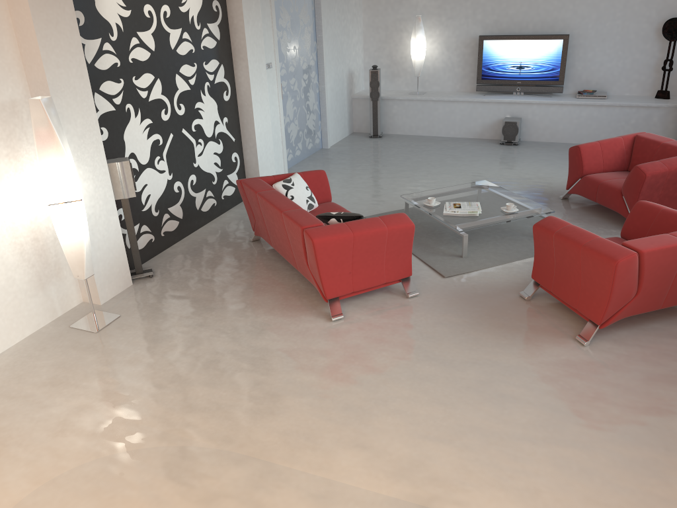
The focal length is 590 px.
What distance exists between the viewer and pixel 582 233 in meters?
4.20

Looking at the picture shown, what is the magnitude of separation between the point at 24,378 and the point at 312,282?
2.19 meters

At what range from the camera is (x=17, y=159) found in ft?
14.1

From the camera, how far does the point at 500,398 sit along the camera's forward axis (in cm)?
367

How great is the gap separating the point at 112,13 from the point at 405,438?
13.7 ft

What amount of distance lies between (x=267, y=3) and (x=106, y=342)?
478cm

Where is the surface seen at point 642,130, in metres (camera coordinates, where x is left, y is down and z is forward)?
(-4.52, -1.83, 8.71)

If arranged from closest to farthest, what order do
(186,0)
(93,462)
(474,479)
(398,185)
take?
1. (474,479)
2. (93,462)
3. (186,0)
4. (398,185)

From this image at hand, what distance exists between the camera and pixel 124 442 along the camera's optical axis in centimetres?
345

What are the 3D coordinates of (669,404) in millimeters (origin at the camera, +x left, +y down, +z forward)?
(-2003, 911, 3549)

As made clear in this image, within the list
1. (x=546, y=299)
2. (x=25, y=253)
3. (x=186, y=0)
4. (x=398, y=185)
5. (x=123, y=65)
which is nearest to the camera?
(x=25, y=253)

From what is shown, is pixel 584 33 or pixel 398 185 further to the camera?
pixel 584 33

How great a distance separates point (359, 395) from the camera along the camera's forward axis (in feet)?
12.3

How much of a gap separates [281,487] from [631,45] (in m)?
8.64

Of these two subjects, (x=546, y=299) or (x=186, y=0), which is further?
(x=186, y=0)

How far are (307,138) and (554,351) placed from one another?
19.0ft

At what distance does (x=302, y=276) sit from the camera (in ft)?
17.5

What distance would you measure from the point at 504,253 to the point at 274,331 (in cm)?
241

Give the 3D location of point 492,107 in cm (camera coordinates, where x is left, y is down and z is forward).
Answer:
(-248, -235, 940)

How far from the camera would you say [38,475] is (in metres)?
3.24

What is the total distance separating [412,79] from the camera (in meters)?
10.3

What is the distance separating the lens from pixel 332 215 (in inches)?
187
